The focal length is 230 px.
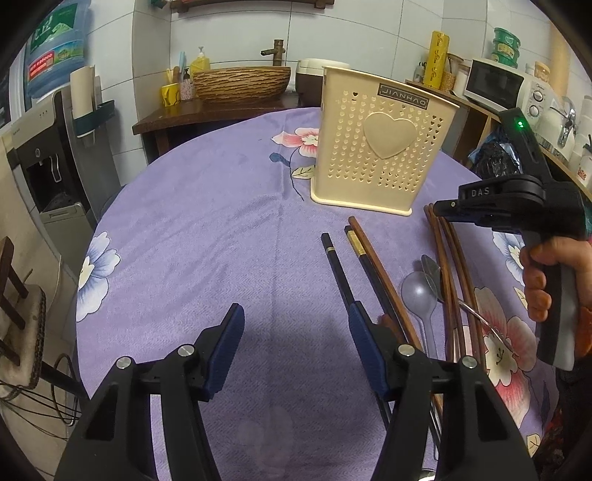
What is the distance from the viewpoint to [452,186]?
350 millimetres

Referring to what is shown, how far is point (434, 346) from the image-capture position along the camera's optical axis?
14.7cm

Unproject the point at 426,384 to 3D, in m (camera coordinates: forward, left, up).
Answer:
(0.051, -0.039, -0.041)

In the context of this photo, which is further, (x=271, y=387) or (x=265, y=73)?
(x=265, y=73)

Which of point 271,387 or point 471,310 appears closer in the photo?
point 271,387

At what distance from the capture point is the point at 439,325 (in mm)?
161

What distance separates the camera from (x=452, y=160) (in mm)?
458

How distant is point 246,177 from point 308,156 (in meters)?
0.118

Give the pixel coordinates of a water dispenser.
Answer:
(48,147)

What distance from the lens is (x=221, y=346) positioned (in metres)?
0.079

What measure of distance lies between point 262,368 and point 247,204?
6.78 inches

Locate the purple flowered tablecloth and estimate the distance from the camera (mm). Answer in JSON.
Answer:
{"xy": [207, 236], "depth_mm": 207}

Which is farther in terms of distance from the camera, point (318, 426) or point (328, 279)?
point (328, 279)

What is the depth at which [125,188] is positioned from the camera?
0.262m

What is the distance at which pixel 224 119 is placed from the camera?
24.86 inches

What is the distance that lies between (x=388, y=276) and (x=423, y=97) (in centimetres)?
17.4

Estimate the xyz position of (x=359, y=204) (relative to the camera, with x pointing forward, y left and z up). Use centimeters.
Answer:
(25.8, -7.5, 5.1)

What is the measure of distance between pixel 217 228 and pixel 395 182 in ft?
0.652

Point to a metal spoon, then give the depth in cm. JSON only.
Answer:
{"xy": [433, 269], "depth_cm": 18.8}

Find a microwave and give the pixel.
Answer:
(496, 86)

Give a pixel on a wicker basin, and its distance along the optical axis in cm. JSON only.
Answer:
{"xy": [241, 83], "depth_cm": 58.3}

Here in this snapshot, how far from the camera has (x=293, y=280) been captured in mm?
183

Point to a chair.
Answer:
(18, 303)
